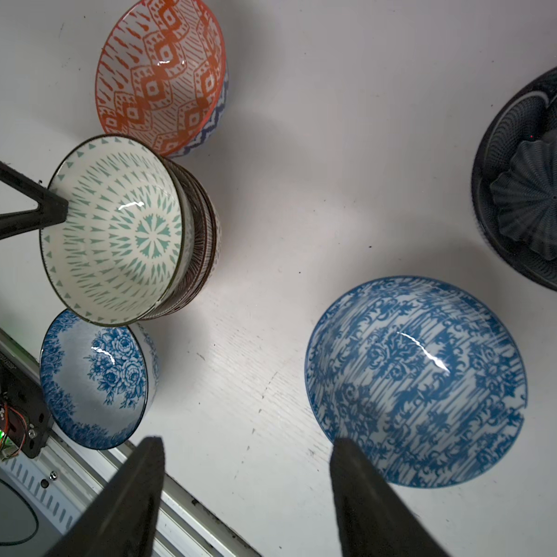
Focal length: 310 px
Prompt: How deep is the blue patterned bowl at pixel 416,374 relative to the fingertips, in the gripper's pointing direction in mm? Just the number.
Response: 109

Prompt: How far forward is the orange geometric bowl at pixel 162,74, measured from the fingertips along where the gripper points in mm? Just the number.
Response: 266

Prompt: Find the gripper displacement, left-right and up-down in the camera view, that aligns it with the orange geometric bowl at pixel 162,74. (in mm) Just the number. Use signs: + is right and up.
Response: [-73, 115]

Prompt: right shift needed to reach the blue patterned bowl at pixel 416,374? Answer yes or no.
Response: Yes.

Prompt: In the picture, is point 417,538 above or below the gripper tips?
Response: Below.

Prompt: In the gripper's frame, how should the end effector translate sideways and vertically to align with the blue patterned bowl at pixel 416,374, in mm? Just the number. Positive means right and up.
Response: [125, -70]

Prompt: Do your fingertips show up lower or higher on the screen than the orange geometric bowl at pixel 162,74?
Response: Lower.

